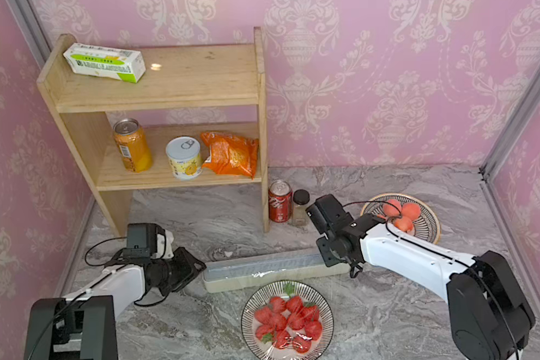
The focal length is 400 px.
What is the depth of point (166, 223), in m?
1.111
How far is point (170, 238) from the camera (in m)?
0.919
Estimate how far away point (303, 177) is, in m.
1.220
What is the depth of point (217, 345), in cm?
89.6
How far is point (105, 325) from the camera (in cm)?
48.6
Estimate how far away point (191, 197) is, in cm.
117.0
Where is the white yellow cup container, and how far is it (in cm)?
(185, 156), 88.0 cm
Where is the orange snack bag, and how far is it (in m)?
(228, 155), 0.898 m
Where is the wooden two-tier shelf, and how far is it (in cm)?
(81, 103), 74.5 cm
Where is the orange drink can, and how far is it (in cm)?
(133, 142), 85.5 cm
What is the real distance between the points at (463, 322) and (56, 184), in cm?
96.6
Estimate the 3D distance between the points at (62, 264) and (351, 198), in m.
0.811
